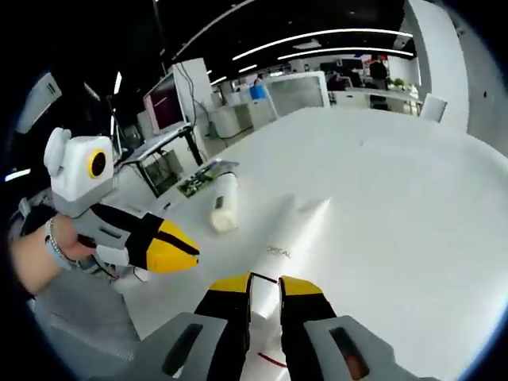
Q1. Ignore everything else; how wide is the white bottle at pixel (225, 212)?
1) 1cm 2) 4cm 3) 2cm
A1. 2) 4cm

Q2. What distance separates the white bottle at pixel (225, 212) from the camera?
1) 23cm 2) 13cm 3) 39cm 4) 66cm
A2. 1) 23cm

